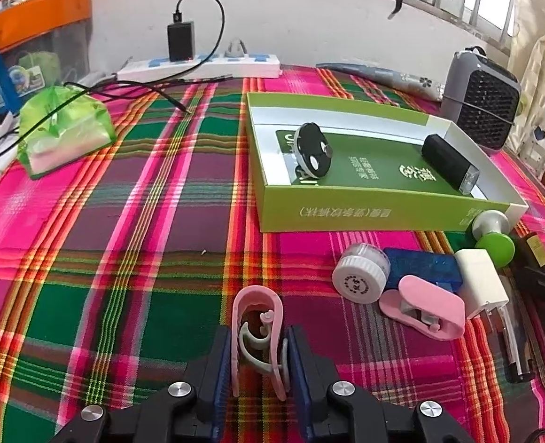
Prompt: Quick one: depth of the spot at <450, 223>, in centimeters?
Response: 18.6

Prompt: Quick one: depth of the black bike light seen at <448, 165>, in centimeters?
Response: 23.6

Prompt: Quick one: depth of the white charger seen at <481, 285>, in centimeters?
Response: 13.6

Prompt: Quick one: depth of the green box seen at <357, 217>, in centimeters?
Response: 17.1

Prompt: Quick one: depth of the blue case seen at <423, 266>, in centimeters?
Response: 14.7

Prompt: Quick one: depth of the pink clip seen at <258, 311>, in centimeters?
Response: 12.4

